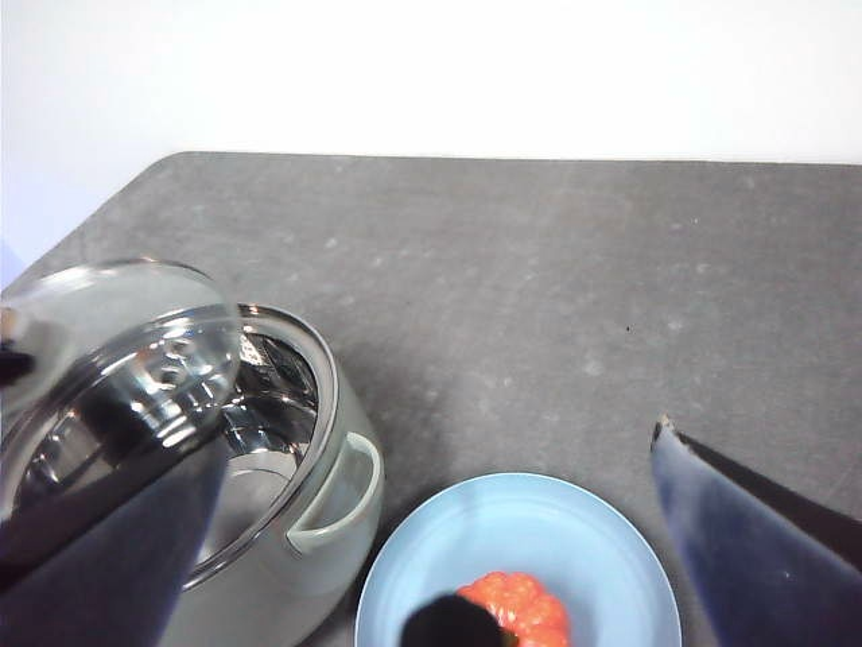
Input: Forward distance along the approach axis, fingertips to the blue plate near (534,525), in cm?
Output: 23.8 centimeters
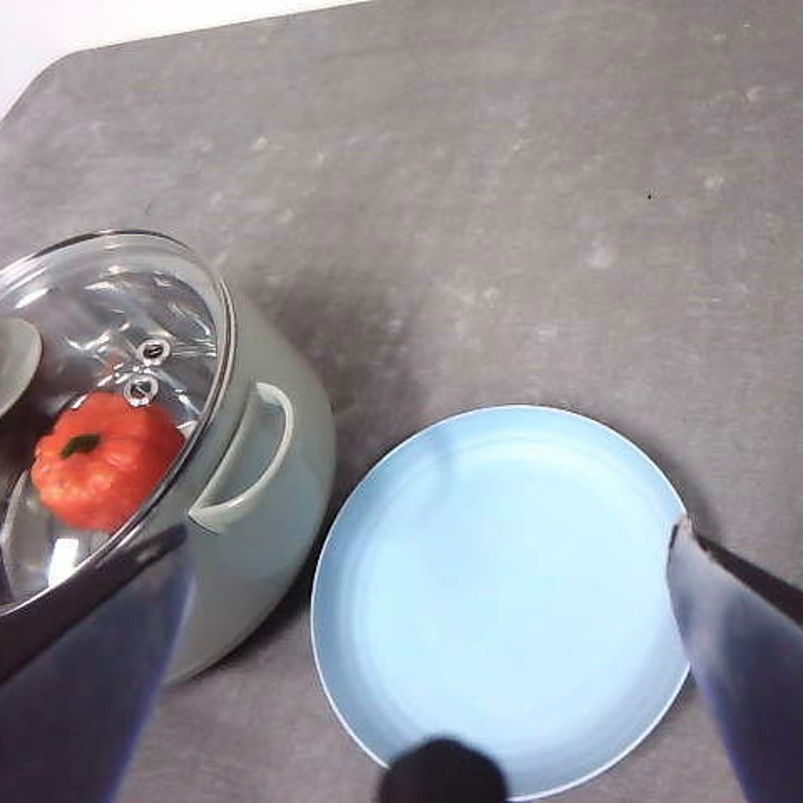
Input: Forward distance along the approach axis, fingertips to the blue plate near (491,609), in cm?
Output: 21.0 centimeters
